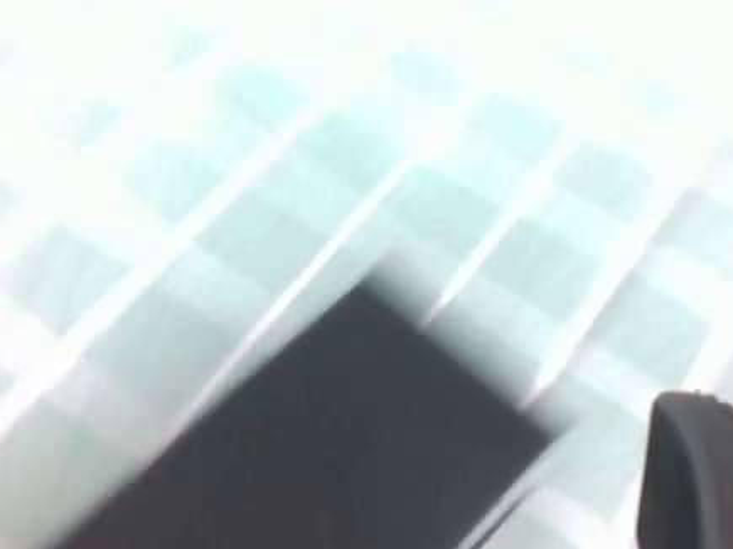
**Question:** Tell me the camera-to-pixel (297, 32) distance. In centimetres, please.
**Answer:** 38.7 cm.

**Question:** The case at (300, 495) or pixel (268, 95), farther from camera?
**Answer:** Pixel (268, 95).

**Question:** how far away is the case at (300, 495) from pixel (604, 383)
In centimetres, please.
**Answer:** 11.4 cm.

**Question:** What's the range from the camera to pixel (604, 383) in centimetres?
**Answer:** 31.4 cm.

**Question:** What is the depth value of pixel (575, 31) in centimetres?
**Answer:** 40.8 cm.

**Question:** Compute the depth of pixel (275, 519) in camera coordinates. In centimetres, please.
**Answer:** 24.0 cm.

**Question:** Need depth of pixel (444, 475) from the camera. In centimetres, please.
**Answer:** 25.2 cm.

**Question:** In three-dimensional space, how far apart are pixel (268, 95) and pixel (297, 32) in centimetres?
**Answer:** 3.6 cm.

